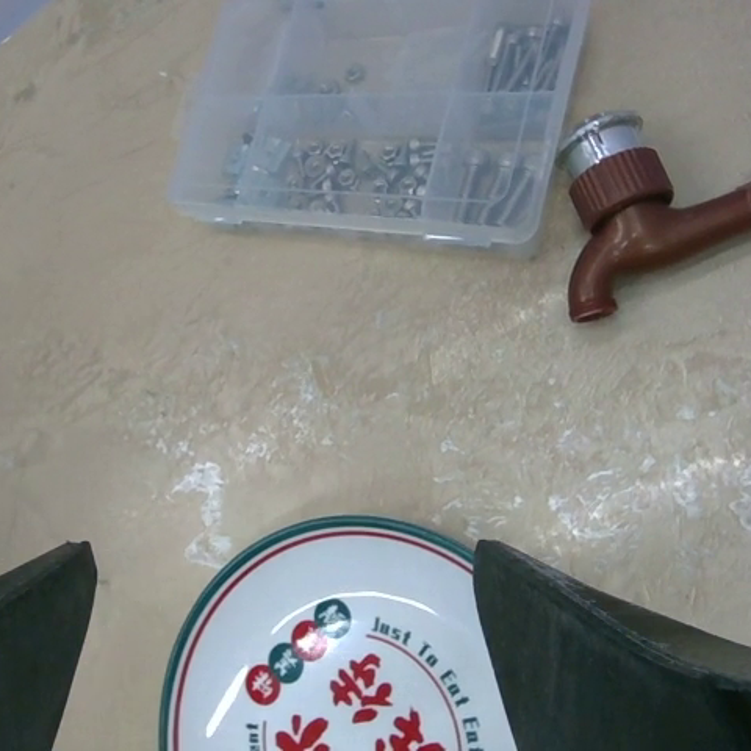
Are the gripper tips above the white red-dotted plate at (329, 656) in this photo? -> Yes.
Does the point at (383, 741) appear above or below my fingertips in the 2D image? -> Below.
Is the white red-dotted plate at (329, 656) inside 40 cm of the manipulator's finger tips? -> Yes.
